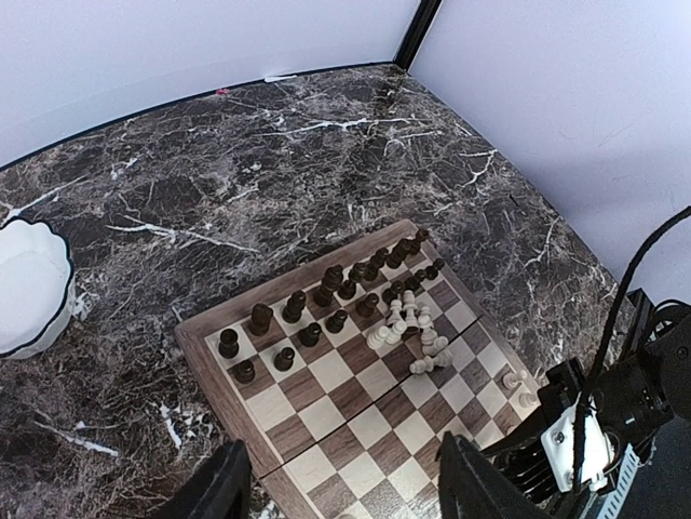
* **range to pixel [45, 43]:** 29.0 centimeters
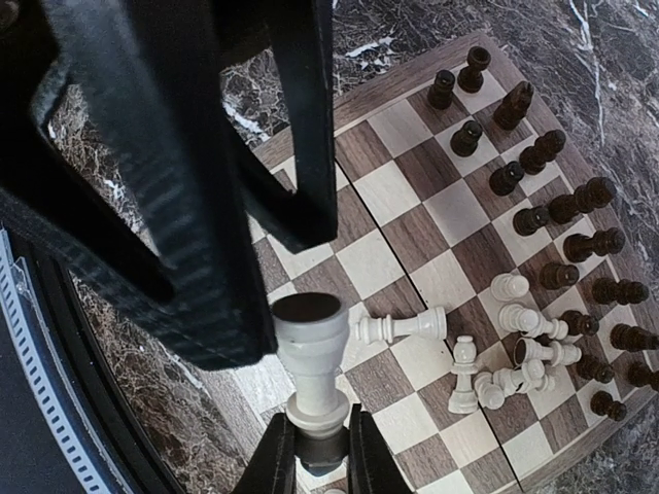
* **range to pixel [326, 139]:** 8.4 centimeters
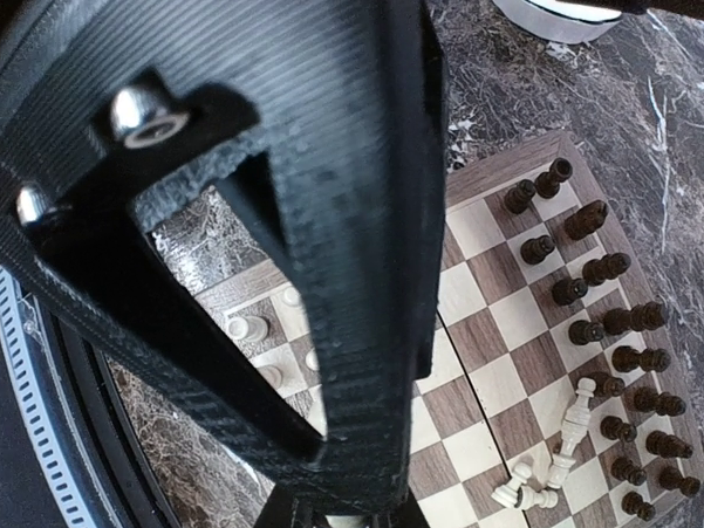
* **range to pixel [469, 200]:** 24.3 centimeters
